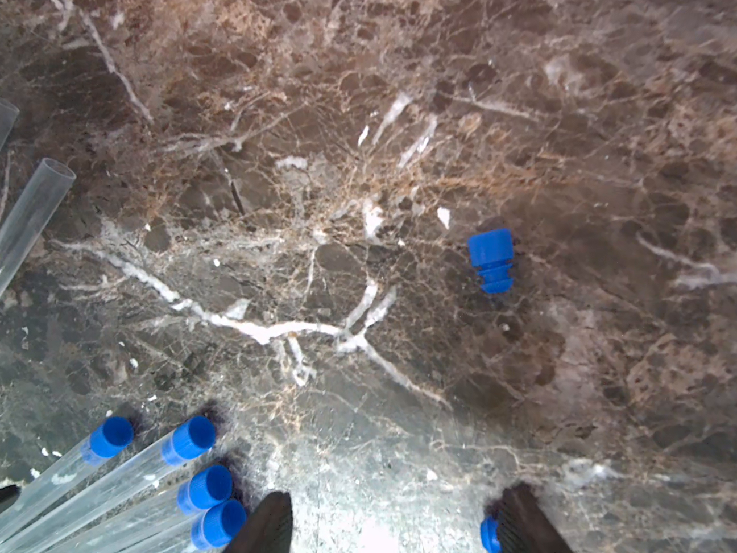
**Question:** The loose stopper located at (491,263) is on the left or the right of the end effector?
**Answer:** right

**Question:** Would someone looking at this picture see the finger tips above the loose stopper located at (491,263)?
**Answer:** no

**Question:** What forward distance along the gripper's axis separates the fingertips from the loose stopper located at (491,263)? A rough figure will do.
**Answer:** 0.07 meters

